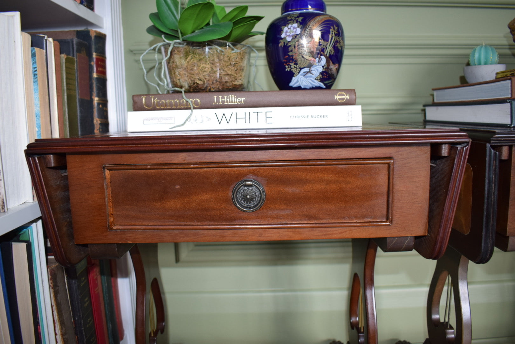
Operator: Give me the depth of the white ceramic pot at pixel (482, 72). Roughly is fine. Use a full sentence.
Robot: In camera coordinates, the white ceramic pot at pixel (482, 72) has a depth of 26 inches.
Operator: If I'm looking through this camera, how far away is the white hardcover book at pixel (244, 117)? Roughly is fine. Use a full sentence.
Robot: The depth of the white hardcover book at pixel (244, 117) is 20 inches.
Operator: Taking pixel (65, 244) as the reference, how far behind it is the glass plant pot at pixel (209, 66) in depth? Roughly is fine. Use a full sentence.
Robot: The depth of the glass plant pot at pixel (209, 66) minus the depth of pixel (65, 244) comes out to 3 inches.
Operator: What's the camera's distance to pixel (40, 288)? Roughly is fine. Use a full sentence.
Robot: The photo places pixel (40, 288) at a depth of 21 inches.
Operator: Please tell me the depth of pixel (185, 22) as seen from the camera. Roughly is fine. Use a full sentence.
Robot: Along the camera's viewing axis, pixel (185, 22) is 21 inches out.
